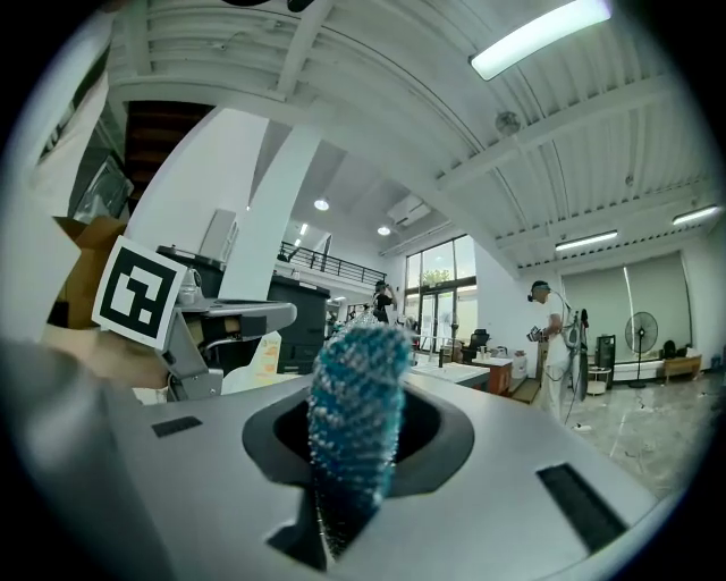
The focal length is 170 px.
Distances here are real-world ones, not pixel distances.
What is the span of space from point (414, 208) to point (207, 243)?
564.4 cm

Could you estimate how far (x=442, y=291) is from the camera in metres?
5.481

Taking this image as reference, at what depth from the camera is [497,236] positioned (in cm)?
265.6

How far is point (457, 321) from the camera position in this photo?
188.76 inches

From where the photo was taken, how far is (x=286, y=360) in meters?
1.002

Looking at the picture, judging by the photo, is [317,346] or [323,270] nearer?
[317,346]

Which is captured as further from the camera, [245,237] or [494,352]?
[494,352]

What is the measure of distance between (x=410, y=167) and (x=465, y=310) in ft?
14.808

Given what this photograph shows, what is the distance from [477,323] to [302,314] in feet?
16.106

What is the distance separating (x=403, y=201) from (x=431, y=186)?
12.475 feet

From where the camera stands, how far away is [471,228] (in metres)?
2.282

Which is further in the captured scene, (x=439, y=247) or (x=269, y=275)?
(x=439, y=247)

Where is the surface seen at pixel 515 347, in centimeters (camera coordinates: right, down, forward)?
(373.1, 147.4, 319.8)

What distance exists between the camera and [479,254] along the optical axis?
445.6cm

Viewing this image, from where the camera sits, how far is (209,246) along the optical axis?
5.209 feet

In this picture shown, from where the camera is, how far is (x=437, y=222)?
5.391 metres

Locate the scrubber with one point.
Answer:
(353, 420)

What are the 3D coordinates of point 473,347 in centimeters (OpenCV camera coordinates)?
(275.7, 149.9, 366.2)
